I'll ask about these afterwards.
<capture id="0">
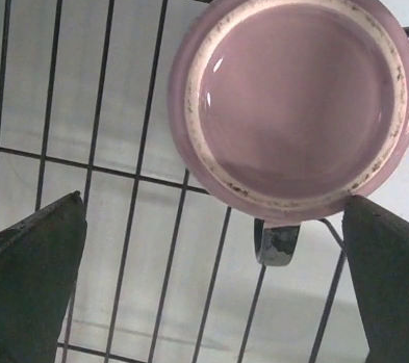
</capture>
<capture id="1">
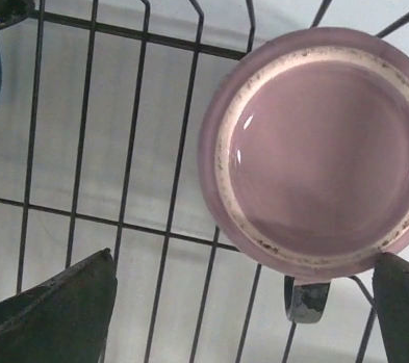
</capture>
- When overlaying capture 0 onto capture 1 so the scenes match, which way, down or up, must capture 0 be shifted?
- Down
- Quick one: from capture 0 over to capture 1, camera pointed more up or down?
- Up
